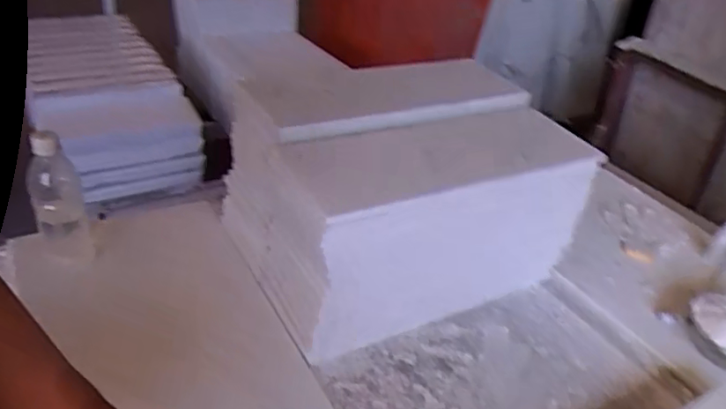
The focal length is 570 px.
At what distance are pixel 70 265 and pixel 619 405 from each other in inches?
30.99

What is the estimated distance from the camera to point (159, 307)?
785mm

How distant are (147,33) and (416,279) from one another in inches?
87.53

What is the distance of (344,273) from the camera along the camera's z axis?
0.707 m

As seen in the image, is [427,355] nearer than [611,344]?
Yes

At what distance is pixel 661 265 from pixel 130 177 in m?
2.077

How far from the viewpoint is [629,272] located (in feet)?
3.451

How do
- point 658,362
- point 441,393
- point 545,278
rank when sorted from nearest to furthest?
1. point 441,393
2. point 658,362
3. point 545,278

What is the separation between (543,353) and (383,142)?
0.395m

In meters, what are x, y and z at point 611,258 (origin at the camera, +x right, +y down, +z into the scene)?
(0.462, 0.101, 1.067)

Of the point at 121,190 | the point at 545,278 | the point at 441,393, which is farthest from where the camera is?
the point at 121,190

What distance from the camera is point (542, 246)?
93.0cm

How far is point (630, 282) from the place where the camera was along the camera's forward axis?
103.8 centimetres

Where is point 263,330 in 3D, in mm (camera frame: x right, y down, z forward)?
(-134, 170, 776)

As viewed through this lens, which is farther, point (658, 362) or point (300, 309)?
point (658, 362)

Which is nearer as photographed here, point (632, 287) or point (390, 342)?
point (390, 342)

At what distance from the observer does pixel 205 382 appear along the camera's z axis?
0.704 m

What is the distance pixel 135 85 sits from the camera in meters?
2.603

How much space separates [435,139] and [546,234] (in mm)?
256

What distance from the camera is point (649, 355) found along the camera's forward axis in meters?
0.887

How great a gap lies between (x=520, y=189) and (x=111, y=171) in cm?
216.2

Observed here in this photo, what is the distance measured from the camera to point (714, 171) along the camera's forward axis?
212.5 centimetres

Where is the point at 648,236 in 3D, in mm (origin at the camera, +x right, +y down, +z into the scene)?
(556, 63, 1120)
